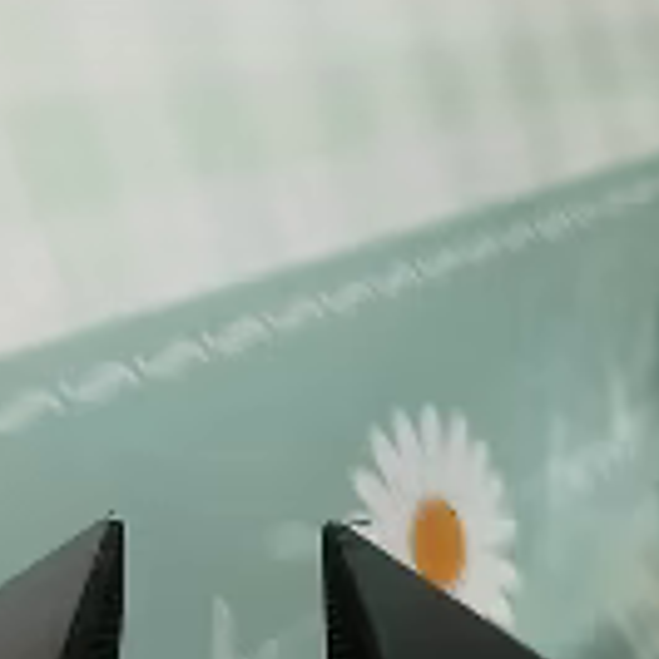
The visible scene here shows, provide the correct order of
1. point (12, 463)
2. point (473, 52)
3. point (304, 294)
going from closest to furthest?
point (12, 463), point (304, 294), point (473, 52)

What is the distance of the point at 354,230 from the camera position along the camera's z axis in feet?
1.688

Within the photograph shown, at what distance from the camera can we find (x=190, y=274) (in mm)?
443

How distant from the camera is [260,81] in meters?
0.485

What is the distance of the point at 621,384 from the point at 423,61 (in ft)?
0.691

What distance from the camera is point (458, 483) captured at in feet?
1.771

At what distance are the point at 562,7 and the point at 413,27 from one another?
0.139m

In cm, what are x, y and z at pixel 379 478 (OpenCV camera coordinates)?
(2.1, 6.3, 50.2)

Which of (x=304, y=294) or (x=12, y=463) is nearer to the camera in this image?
(x=12, y=463)

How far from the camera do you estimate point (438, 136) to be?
0.569 meters

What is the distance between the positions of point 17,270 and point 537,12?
0.369m

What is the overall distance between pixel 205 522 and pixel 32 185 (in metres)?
0.135

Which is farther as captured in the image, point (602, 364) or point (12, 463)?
point (602, 364)

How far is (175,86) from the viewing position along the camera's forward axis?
451mm

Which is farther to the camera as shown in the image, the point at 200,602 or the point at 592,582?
the point at 592,582

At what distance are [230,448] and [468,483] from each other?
5.70 inches

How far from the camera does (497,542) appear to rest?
55.4cm

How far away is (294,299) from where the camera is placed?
48.1 centimetres

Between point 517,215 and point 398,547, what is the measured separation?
19.3cm

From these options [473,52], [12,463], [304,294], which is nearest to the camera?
[12,463]

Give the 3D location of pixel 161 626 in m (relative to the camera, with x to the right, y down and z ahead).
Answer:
(-0.058, 0.103, 0.407)

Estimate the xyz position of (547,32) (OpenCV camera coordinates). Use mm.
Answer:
(116, -159, 653)

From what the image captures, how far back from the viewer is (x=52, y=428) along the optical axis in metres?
0.387
